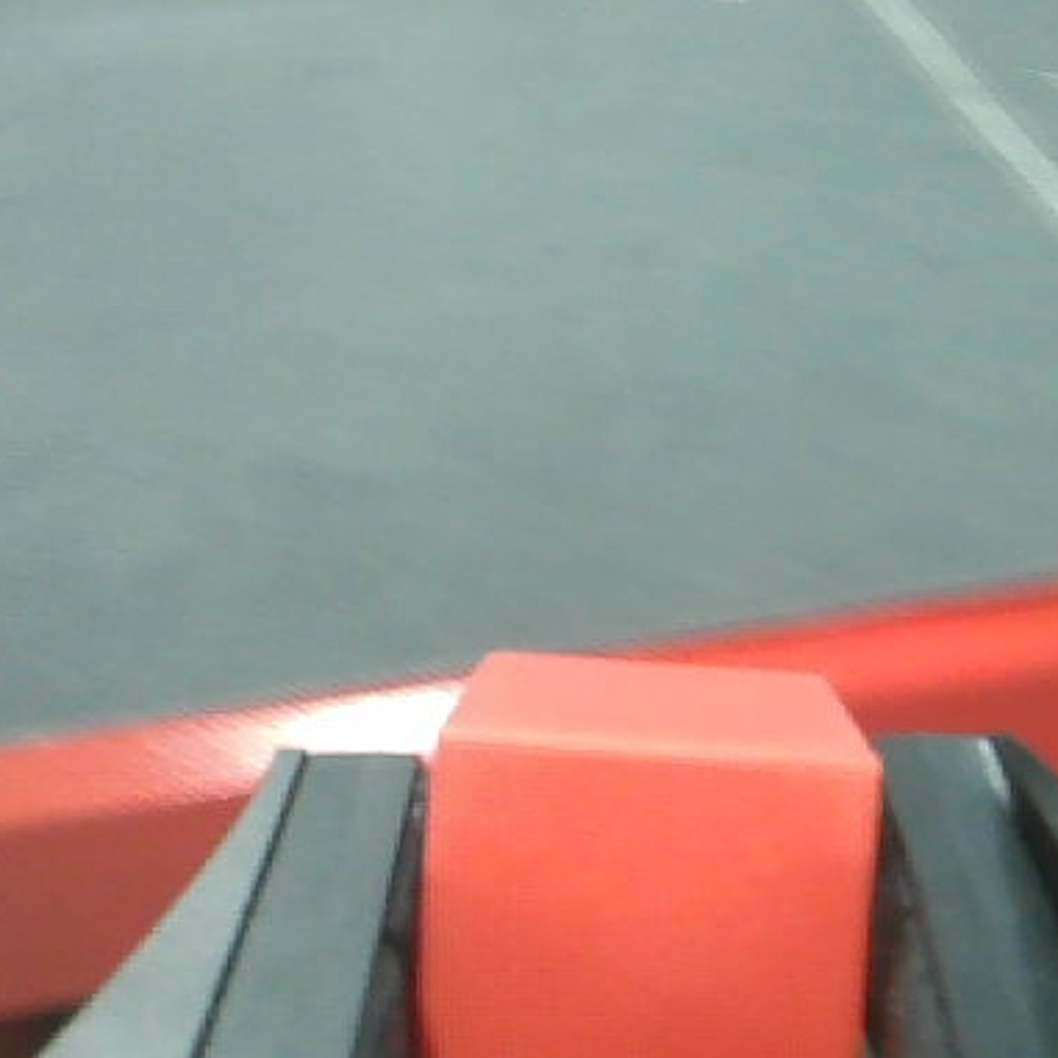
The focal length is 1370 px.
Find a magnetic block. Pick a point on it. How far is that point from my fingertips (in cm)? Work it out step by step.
Where the fingertips would meet: pixel (626, 801), depth ~ 12.0 cm
Magnetic block: pixel (651, 895), depth ~ 9.7 cm
Ahead = object depth - fingertip depth = 9.7 - 12.0 = -2.3 cm
Right of the fingertips ~ 0.2 cm
Down from the fingertips ~ 0.1 cm
Straight-line distance = sqrt(ahead**2 + right**2 + down**2) = sqrt((-2.3)**2 + 0.2**2 + 0.1**2) = 2.3 cm
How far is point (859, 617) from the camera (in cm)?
43.8
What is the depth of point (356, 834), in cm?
9.3
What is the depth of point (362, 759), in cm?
10.2
